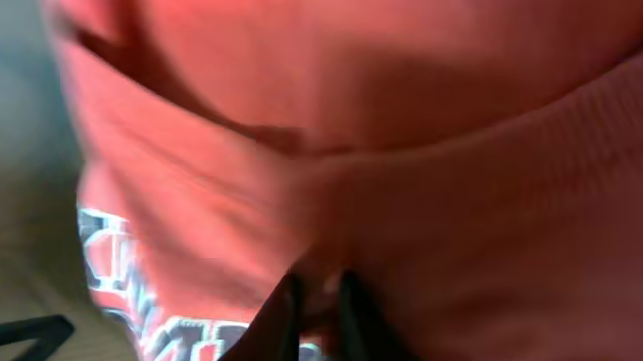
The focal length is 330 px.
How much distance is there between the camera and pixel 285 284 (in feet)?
0.280

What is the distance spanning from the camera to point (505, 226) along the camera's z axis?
9.6 cm

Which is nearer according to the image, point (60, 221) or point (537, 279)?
point (537, 279)

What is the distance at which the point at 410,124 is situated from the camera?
10.7cm

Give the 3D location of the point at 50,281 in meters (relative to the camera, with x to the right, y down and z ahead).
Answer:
(-0.199, 0.075, 0.240)

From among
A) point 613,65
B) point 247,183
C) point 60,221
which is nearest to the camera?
point 613,65

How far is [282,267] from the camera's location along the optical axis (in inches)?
4.50

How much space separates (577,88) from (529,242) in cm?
4.5

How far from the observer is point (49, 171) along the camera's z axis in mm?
222

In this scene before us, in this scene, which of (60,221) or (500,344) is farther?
(60,221)

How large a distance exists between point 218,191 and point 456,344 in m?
0.096

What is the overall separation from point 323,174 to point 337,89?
0.099 ft

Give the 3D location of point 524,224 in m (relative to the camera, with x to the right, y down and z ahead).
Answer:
(0.058, 0.013, 0.094)

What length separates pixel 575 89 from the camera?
0.091 m

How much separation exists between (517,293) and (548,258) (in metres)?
0.013

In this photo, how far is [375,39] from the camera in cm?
10.7

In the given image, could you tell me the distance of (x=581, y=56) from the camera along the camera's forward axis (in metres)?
0.089

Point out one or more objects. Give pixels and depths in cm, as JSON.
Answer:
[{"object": "red shirt", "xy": [351, 150], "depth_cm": 11.5}]
